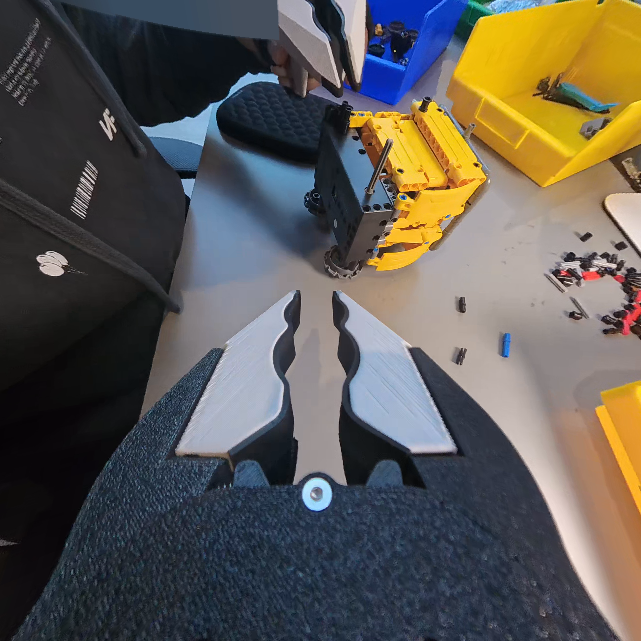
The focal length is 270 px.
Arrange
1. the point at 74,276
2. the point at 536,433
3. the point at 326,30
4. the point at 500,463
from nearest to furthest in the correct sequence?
the point at 500,463 < the point at 74,276 < the point at 326,30 < the point at 536,433

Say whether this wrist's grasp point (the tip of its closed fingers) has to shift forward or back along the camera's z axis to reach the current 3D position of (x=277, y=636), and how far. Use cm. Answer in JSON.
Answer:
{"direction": "back", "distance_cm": 11.6}

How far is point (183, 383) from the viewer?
82 millimetres

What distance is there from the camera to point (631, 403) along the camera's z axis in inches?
7.32

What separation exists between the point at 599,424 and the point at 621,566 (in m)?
0.09

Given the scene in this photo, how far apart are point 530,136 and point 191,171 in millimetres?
475

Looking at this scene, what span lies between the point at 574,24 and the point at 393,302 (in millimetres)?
550

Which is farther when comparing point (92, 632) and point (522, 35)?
point (522, 35)

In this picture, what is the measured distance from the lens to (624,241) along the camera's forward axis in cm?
31.8

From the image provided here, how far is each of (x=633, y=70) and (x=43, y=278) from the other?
77.2 centimetres

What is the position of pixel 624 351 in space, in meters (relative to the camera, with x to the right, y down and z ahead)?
(0.288, 0.029, 0.255)

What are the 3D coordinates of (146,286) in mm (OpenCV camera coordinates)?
(-139, -27, 215)

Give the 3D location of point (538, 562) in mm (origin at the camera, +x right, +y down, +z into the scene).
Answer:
(38, 42, 46)

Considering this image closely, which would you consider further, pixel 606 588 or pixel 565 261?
pixel 565 261

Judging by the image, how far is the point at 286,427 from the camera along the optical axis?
74 mm

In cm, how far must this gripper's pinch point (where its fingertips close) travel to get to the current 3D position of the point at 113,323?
16.5

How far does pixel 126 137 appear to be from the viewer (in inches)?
8.97

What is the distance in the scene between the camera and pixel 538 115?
42.8 centimetres

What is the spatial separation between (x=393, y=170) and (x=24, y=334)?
9.98 inches

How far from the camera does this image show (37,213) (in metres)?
0.15

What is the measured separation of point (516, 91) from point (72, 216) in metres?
0.65

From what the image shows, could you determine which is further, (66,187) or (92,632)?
(66,187)

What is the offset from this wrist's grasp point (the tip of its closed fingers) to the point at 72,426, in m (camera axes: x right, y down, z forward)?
(-0.190, 0.095, 0.053)

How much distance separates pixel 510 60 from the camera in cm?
39.7

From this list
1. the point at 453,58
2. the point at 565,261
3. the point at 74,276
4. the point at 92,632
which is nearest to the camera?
the point at 92,632

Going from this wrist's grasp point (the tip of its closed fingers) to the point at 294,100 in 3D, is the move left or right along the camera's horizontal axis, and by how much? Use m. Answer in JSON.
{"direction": "left", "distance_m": 0.036}

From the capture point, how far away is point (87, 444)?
8.57 inches
